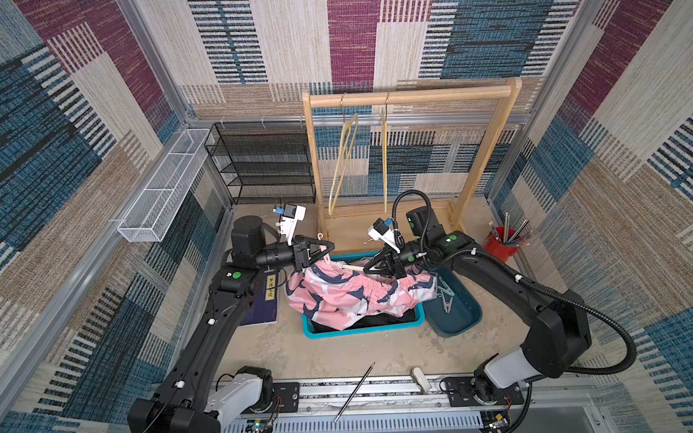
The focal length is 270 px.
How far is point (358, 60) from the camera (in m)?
0.820
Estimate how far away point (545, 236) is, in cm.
93.2
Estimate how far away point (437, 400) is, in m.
0.749
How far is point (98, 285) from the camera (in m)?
0.618
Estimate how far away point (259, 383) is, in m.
0.633
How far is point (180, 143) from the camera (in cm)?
88.1
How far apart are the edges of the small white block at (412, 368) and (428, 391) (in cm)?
7.1
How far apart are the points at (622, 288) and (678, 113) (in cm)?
39.8
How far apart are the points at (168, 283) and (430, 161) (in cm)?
104.4
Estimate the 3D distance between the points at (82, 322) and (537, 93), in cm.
139.0
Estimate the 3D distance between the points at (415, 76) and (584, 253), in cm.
72.0
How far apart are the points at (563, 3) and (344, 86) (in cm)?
62.2
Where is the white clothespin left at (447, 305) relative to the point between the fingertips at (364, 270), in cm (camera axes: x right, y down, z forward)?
28.3, 14.5, 17.4
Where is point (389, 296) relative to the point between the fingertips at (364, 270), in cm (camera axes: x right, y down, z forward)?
6.5, 6.9, -0.3
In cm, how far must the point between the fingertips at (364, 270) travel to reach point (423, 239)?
18.5
